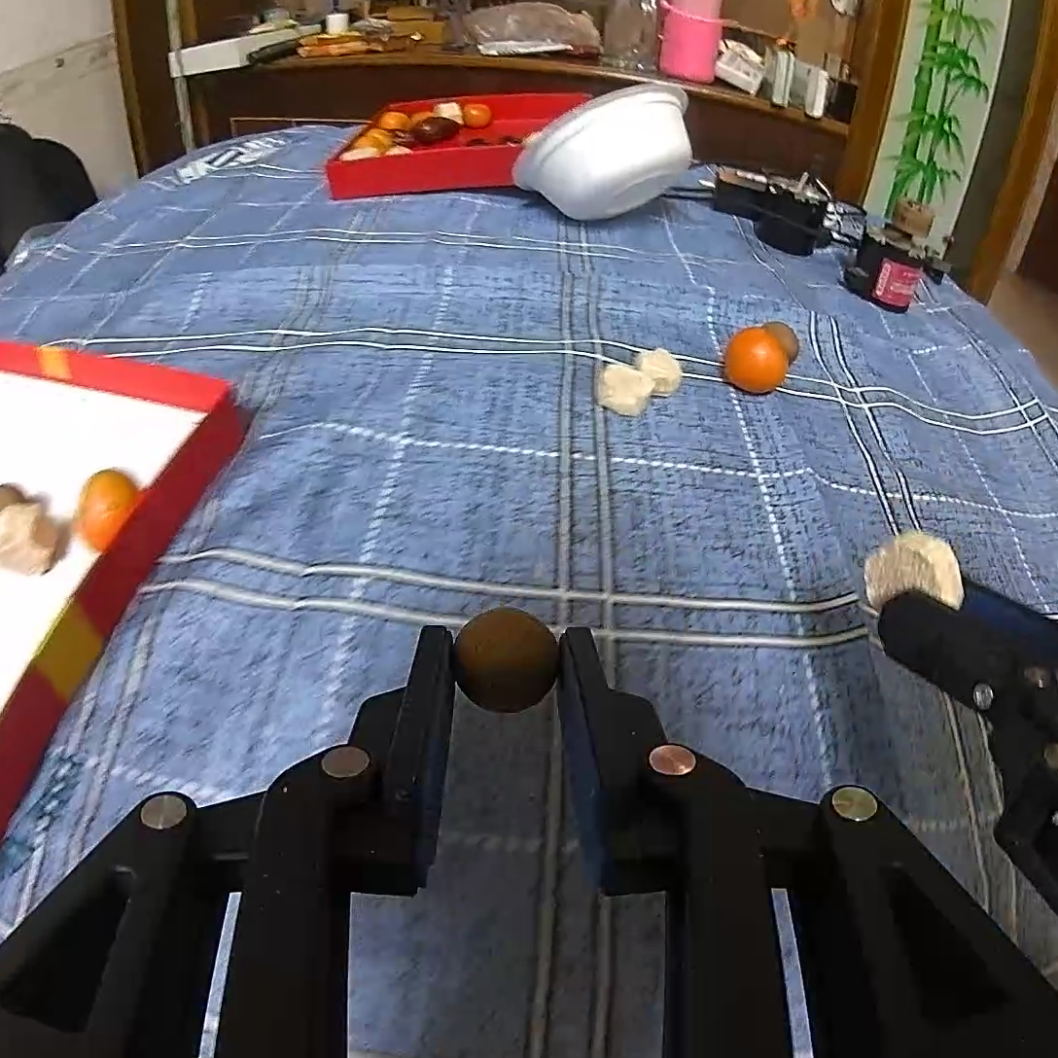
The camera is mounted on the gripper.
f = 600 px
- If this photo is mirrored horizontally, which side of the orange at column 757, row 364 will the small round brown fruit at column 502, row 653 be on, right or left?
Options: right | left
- right
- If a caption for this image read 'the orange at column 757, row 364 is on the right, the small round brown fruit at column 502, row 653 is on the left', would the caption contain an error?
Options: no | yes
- no
